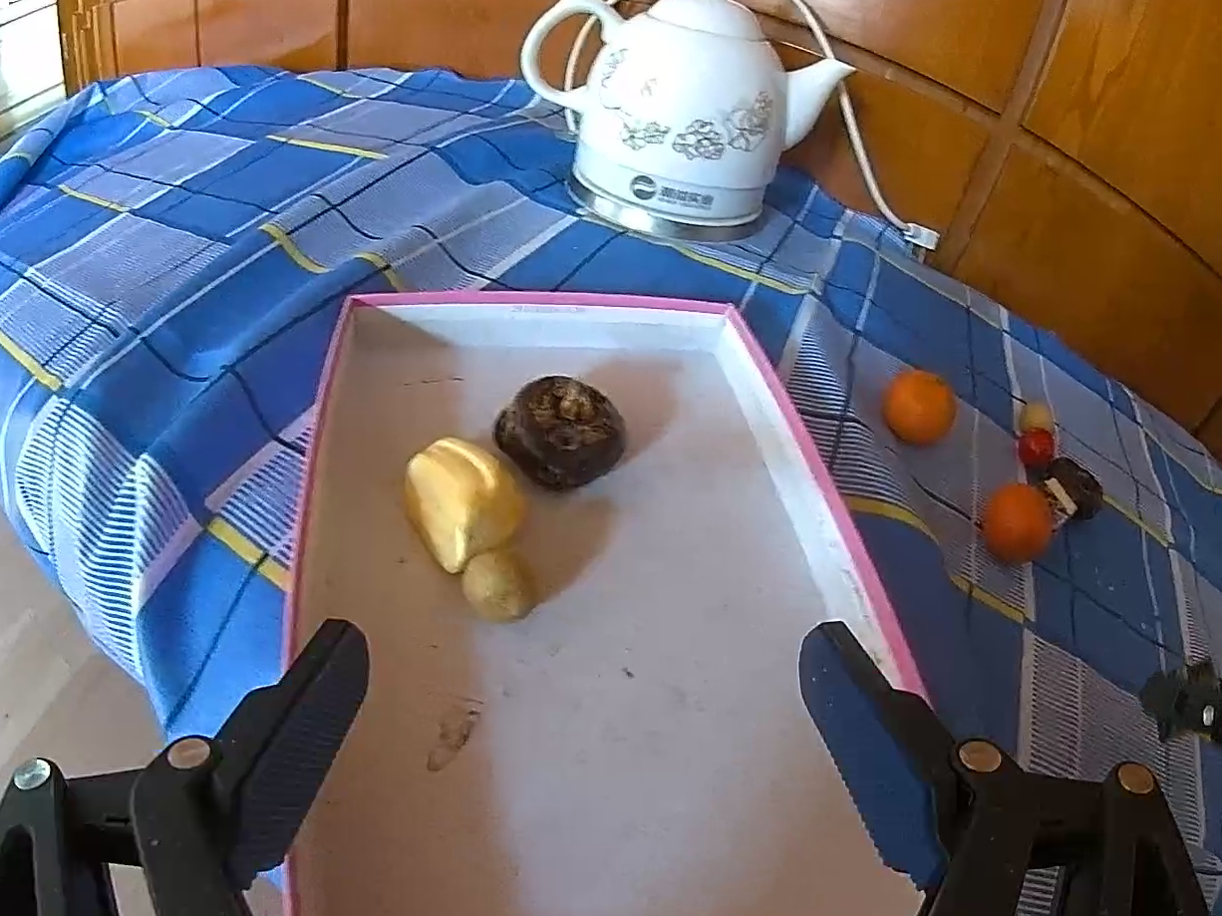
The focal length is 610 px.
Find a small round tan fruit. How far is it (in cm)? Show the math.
Location: (495, 581)
Endpoints: (489, 551), (506, 621)
Span in the image = √((506 - 489)² + (621 - 551)²) = 72 px
Actual span ≈ 2.2 cm
Depth = focal length × actual span / span in the image = 610 × 2.2 / 72 = 18.6 cm
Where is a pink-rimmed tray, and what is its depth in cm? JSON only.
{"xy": [584, 829], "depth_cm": 15.0}
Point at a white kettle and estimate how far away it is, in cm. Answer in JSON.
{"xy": [689, 109], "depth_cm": 33.3}
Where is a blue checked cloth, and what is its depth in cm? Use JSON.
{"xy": [136, 289], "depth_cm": 28.6}
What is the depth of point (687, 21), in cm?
32.0
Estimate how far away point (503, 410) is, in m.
0.23
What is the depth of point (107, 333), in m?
0.25
